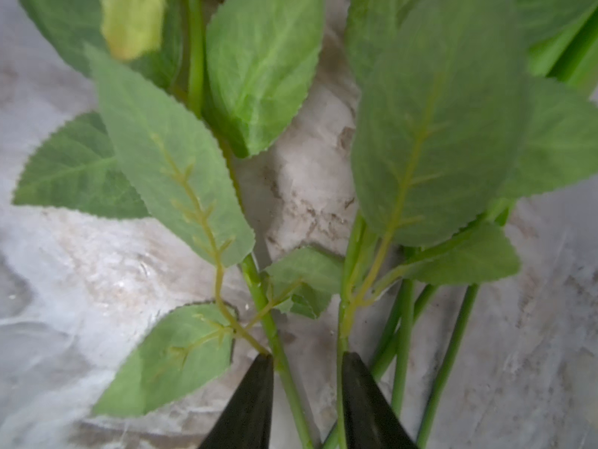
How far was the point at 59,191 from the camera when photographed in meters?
0.076

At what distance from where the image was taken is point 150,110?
0.206 ft

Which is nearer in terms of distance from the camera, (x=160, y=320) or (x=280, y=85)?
(x=280, y=85)

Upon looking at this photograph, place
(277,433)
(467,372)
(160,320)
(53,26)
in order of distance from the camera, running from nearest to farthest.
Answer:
(53,26), (160,320), (277,433), (467,372)

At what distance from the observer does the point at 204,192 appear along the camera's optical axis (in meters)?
0.071

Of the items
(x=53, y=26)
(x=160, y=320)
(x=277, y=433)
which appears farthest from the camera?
(x=277, y=433)

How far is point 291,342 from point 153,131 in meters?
0.091

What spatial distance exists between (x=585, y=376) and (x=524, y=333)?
80 mm

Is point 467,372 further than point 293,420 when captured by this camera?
Yes

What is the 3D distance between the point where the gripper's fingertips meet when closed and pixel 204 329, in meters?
0.043

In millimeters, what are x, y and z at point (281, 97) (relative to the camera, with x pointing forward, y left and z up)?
(67, 5, 32)

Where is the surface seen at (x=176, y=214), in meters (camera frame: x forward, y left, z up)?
(0.073, 0.035, 0.003)

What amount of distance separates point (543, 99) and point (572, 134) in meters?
0.012

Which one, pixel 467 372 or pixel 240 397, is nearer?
pixel 240 397

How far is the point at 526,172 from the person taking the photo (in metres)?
0.072

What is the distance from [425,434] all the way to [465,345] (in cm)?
5.2

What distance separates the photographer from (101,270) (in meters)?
0.090

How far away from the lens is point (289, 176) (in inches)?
3.85

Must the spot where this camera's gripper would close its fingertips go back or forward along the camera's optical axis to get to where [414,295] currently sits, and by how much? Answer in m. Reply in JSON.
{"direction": "forward", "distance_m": 0.018}

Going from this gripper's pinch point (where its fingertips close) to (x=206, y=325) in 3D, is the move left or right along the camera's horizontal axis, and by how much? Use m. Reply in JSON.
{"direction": "left", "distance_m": 0.040}

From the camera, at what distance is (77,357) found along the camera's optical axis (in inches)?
3.69

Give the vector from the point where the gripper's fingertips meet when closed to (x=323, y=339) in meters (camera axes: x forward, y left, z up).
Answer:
(0.020, -0.007, 0.001)

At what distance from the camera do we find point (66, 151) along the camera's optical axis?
0.245 ft

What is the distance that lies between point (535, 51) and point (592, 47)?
19 millimetres

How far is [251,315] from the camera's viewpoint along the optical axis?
0.105 m

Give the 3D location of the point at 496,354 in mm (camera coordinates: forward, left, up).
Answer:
(145, -117, -72)
